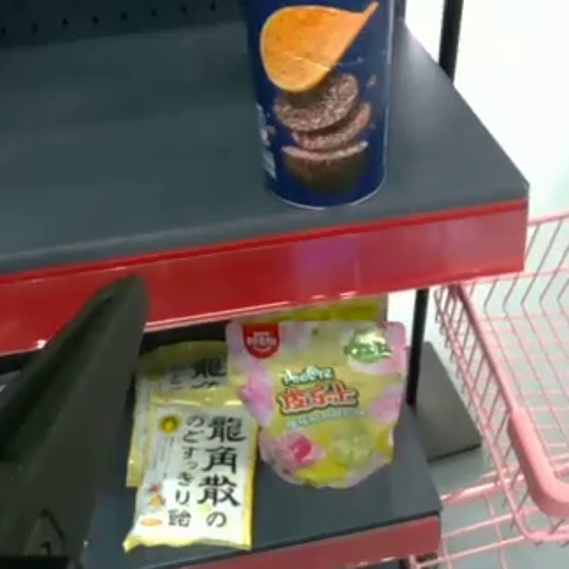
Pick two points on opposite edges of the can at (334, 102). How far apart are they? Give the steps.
True span ≈ 6.1 cm
Endpoints: (257, 102), (387, 102)
Apparent span = 387 - 257 = 130 px
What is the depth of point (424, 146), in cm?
33.6
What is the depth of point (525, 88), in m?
2.258
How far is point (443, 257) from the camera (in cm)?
31.2
